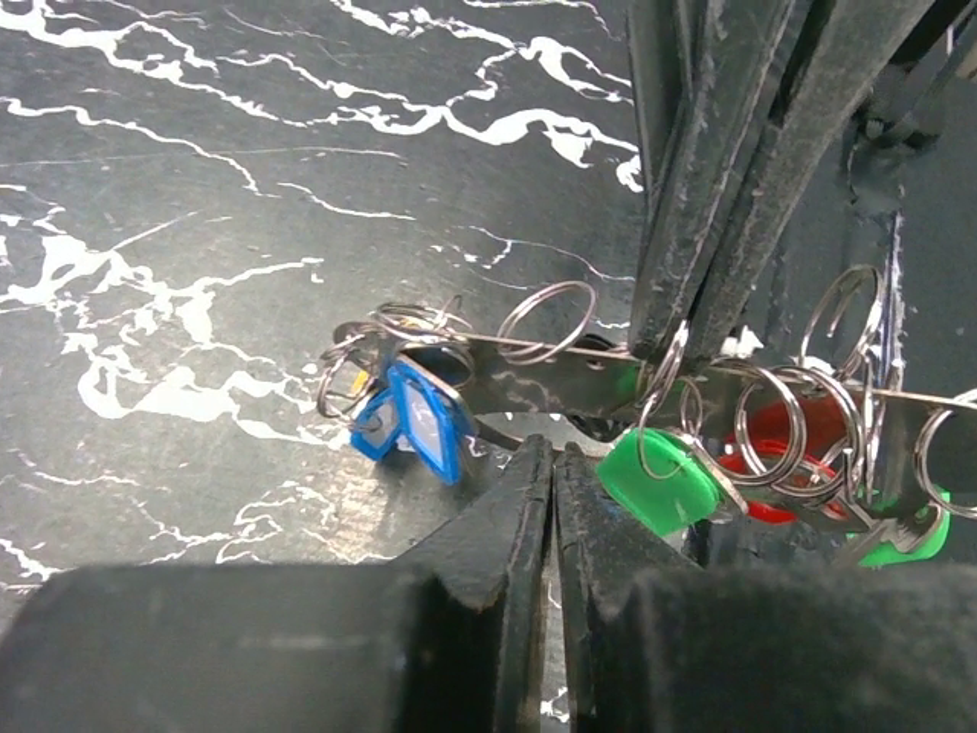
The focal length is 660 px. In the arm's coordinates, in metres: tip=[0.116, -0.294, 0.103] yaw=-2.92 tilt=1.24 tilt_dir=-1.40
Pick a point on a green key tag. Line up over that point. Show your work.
Green key tag: at (670, 503)
Spot straight below the gripper: (551, 451)
Gap right in the picture: about 0.018 m
Gap up in the picture: about -0.015 m
Picture right, in the arm's axes = (cos(yaw), sin(yaw)) = (cos(-2.92), sin(-2.92)) = (-0.976, -0.220)
Picture up, in the arm's axes = (-sin(yaw), cos(yaw)) = (0.220, -0.976)
Move = gap right * picture right + gap up * picture up = 0.018 * (-0.976, -0.220) + (-0.015) * (0.220, -0.976) = (-0.021, 0.011) m
Target = tip + move = (0.116, -0.294) + (-0.021, 0.011) = (0.095, -0.283) m
Distance to move = sqrt((-0.021)^2 + 0.011^2) = 0.024 m
Lined up before moving (within 0.02 m)? 0.024 >= 0.02, so no
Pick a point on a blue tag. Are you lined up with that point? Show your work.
Blue tag: at (373, 446)
Spot straight below the gripper: (551, 451)
Gap right in the picture: about -0.048 m
Gap up in the picture: about 0.017 m
Picture right, in the arm's axes = (cos(yaw), sin(yaw)) = (cos(-2.92), sin(-2.92)) = (-0.976, -0.220)
Picture up, in the arm's axes = (-sin(yaw), cos(yaw)) = (0.220, -0.976)
Move = gap right * picture right + gap up * picture up = -0.048 * (-0.976, -0.220) + 0.017 * (0.220, -0.976) = (0.051, -0.006) m
Target = tip + move = (0.116, -0.294) + (0.051, -0.006) = (0.167, -0.300) m
Distance to move = sqrt(0.051^2 + (-0.006)^2) = 0.051 m
Lined up (within 0.02 m)? 0.051 >= 0.02, so no
